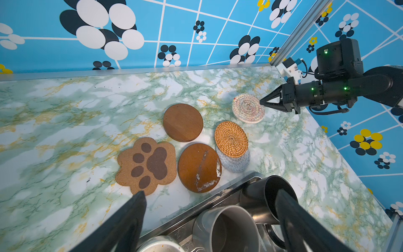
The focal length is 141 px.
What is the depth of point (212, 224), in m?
0.204
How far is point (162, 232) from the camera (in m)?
0.259
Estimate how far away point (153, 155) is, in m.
0.322
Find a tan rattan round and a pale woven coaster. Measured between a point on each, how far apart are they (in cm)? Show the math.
Tan rattan round: pixel (231, 138), depth ≈ 41.4 cm
Pale woven coaster: pixel (247, 107), depth ≈ 43.8 cm
Offset across the image ≈ 10.1 cm
Depth offset = 43.8 - 41.4 = 2.4 cm
Straight-line distance = √(offset across the image² + depth offset²) = √(10.1² + 2.4²) = 10.4 cm
